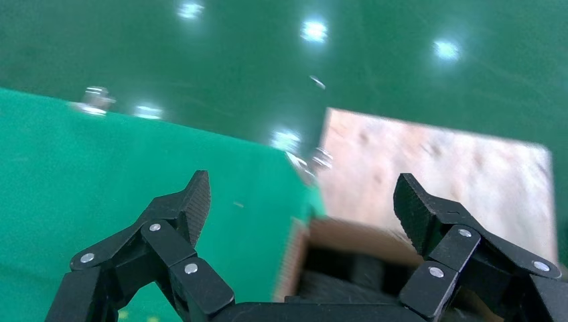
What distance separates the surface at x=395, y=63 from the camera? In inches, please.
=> around 22.5 in
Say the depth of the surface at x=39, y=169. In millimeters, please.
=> around 588 mm
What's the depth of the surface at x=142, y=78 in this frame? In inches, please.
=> around 24.7 in
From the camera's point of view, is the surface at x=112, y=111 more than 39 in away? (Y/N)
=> N
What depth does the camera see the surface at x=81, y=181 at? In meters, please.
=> around 0.566 m
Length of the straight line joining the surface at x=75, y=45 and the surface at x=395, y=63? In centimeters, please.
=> around 72.2 cm
